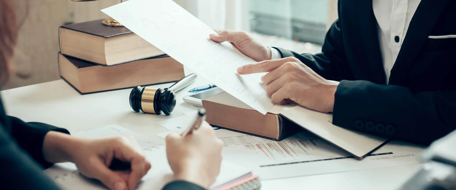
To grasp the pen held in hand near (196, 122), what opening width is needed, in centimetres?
1.0 cm
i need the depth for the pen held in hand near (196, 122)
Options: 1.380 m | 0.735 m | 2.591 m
0.735 m
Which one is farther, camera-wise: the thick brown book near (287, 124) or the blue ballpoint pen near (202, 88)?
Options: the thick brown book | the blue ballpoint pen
the blue ballpoint pen
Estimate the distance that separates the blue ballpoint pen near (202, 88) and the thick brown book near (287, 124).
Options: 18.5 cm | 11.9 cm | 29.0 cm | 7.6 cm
29.0 cm
